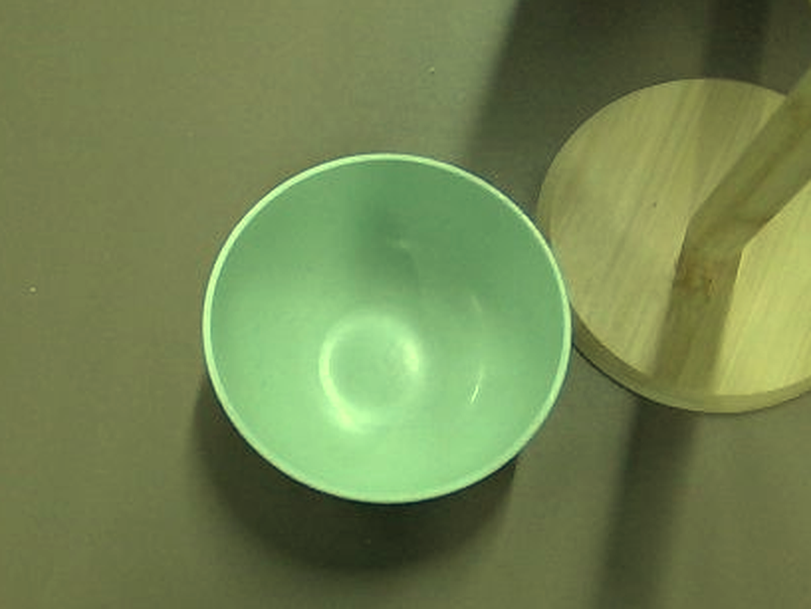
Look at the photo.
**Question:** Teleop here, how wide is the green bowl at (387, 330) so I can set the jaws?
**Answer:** Approximately 13.4 cm

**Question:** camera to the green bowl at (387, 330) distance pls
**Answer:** Approximately 38.1 cm

